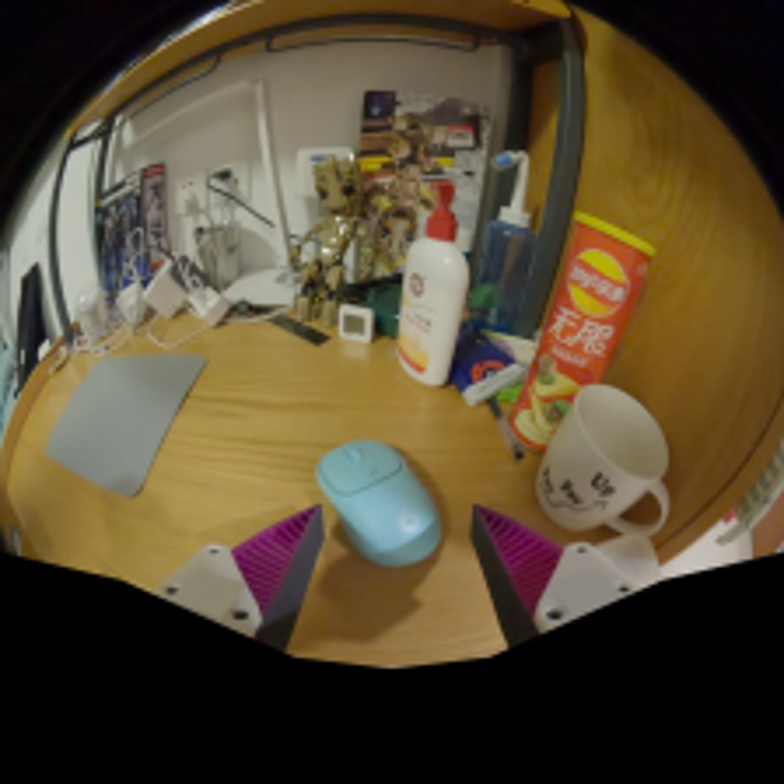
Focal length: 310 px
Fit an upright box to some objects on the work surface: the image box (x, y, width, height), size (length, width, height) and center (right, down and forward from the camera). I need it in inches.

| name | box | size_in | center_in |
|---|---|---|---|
| light blue computer mouse | [315, 441, 126, 126] | [3.9, 2.3, 1.2] | [-0.4, 3.1, 8.0] |

